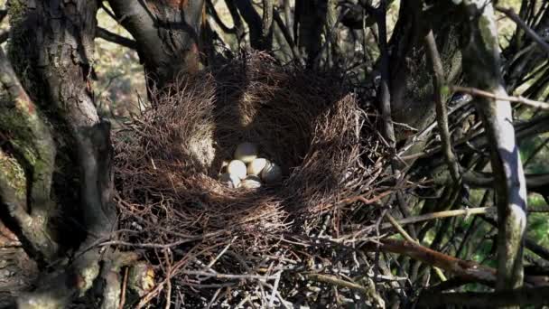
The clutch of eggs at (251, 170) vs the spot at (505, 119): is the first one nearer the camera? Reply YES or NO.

NO

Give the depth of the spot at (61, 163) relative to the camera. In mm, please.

896 mm

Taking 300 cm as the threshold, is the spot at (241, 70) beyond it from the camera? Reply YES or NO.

NO

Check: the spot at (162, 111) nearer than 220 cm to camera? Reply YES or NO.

YES

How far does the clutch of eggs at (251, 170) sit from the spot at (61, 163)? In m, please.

0.407 m

